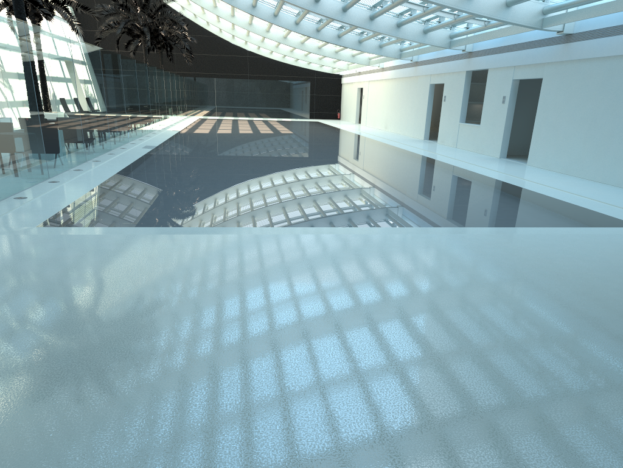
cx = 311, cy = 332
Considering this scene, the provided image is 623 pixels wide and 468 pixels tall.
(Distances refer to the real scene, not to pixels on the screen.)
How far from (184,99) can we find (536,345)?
39775 mm

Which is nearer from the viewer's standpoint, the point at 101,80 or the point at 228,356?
the point at 228,356

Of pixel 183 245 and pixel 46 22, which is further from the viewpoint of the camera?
pixel 46 22

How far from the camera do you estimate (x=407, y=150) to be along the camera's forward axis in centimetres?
1905

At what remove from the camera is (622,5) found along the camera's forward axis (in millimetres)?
10195

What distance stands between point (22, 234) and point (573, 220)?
25.7 ft

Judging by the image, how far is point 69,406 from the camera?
9.58 ft

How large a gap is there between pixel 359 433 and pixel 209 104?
41374mm

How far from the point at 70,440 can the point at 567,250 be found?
19.4ft

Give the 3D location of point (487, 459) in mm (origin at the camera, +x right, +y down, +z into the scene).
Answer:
(860, 618, 2600)

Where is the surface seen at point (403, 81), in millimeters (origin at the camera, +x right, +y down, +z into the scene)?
(4555, -12492, 26386)

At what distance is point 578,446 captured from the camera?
8.91 feet

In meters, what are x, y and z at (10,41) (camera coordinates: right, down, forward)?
(-4.88, -4.72, 8.61)

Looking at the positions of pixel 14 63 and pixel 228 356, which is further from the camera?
pixel 14 63

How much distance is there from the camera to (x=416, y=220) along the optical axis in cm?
791

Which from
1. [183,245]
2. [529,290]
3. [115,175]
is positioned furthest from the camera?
[115,175]

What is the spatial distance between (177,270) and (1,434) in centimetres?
279

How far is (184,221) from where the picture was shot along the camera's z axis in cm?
740

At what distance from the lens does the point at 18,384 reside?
3112 mm

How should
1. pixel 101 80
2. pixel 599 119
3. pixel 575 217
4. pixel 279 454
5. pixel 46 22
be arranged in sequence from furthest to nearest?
pixel 46 22, pixel 101 80, pixel 599 119, pixel 575 217, pixel 279 454

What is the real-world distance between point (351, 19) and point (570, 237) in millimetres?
14196

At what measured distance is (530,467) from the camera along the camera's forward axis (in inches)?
100

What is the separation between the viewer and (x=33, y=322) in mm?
3955
